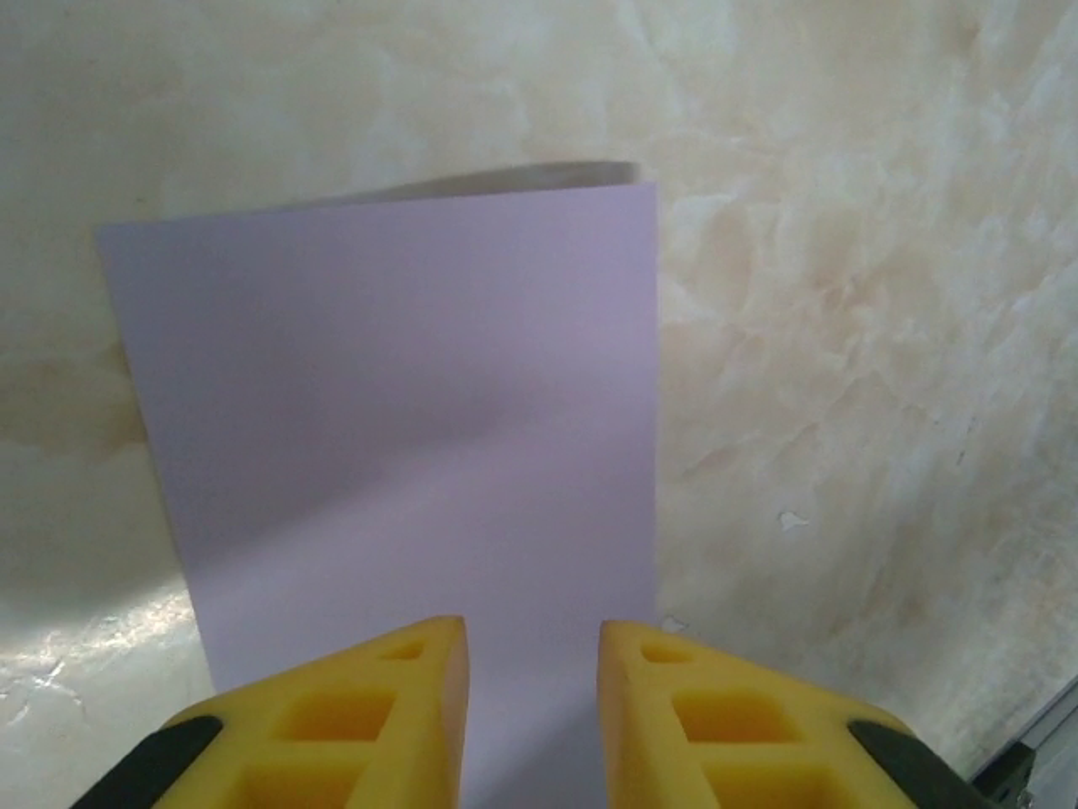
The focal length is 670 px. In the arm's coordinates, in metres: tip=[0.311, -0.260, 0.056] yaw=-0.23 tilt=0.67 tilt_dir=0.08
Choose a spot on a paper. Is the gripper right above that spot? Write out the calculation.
Paper: pixel (398, 395)
Going straight down, the gripper lands at: (401, 543)
Gap right in the image ≈ 0.001 m
Gap up in the image ≈ 0.029 m
Image right, in the arm's axes = (cos(yaw), sin(yaw)) = (cos(-0.23), sin(-0.23)) = (0.974, -0.228)
Image up, in the arm's axes = (-sin(yaw), cos(yaw)) = (0.228, 0.974)
Move = gap right · image right + gap up · image up = 0.001 · (0.974, -0.228) + 0.029 · (0.228, 0.974) = (0.008, 0.028) m
New position = tip + move = (0.311, -0.260) + (0.008, 0.028) = (0.319, -0.232) m
Distance to move = √(0.008² + 0.028²) = 0.029 m
Lined up (within 0.02 m)? 0.029 ≥ 0.02, so no
